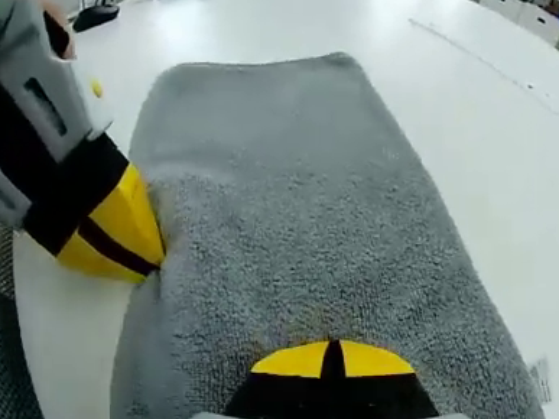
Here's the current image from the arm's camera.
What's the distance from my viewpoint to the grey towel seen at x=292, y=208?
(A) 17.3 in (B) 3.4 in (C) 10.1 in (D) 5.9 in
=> D
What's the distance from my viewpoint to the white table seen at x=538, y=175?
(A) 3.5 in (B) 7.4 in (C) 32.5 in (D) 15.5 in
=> B
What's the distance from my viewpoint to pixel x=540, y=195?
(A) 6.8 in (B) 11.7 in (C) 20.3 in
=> A
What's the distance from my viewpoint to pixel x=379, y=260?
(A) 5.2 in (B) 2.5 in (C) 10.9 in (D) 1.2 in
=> A
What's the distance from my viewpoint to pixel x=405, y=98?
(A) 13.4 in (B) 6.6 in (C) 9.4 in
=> C
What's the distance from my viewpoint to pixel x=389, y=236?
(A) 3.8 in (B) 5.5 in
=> B
